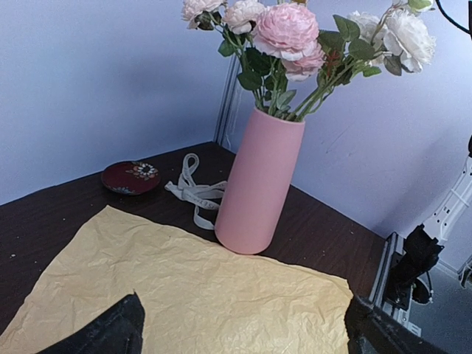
depth reading for the pink vase located at (262, 169) ... 388mm.
breadth of the pink vase located at (262, 169) ... 104mm.
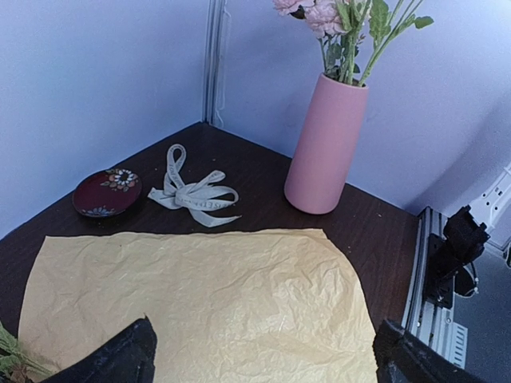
depth reading for the cream ribbon located at (196, 197) ... 522mm.
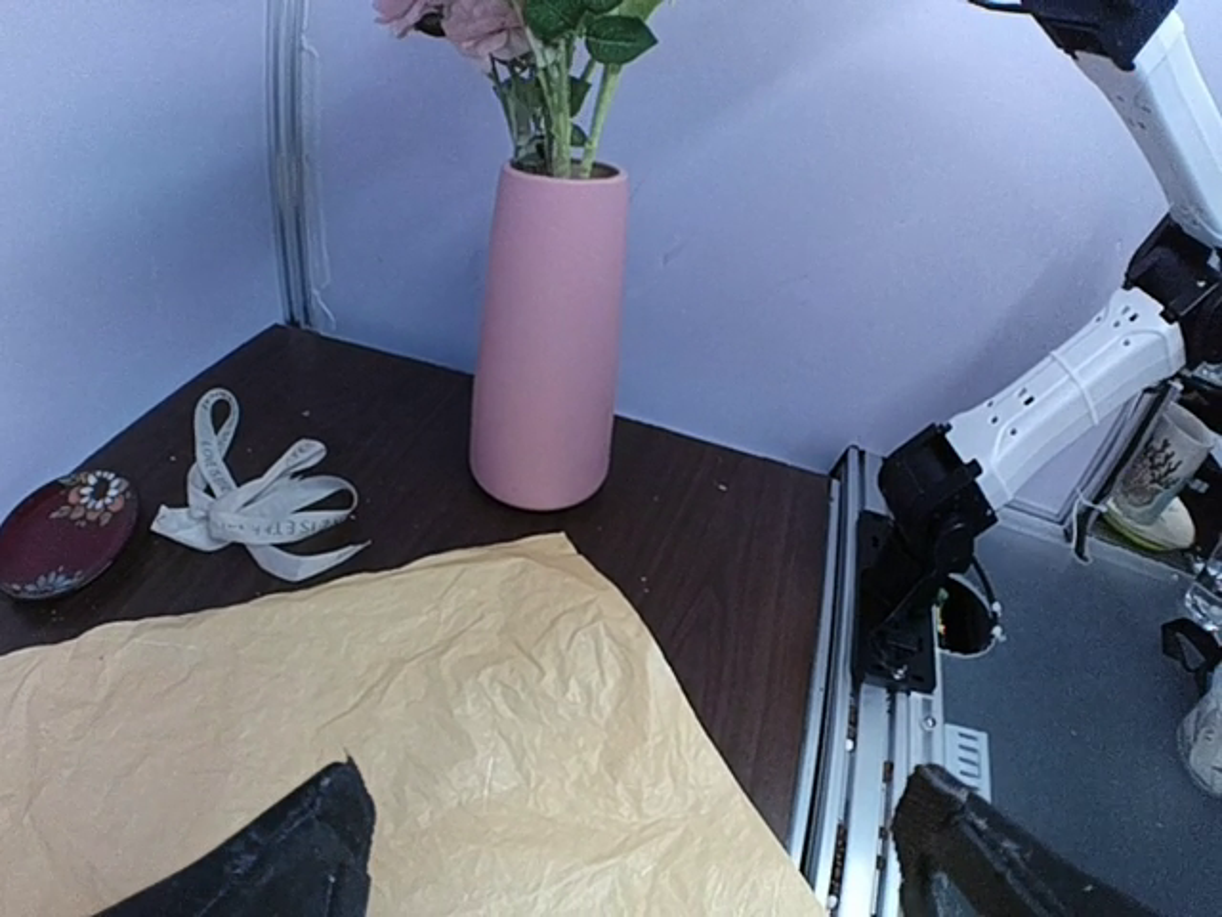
depth reading for the cream ribbon located at (260, 514) ... 462mm.
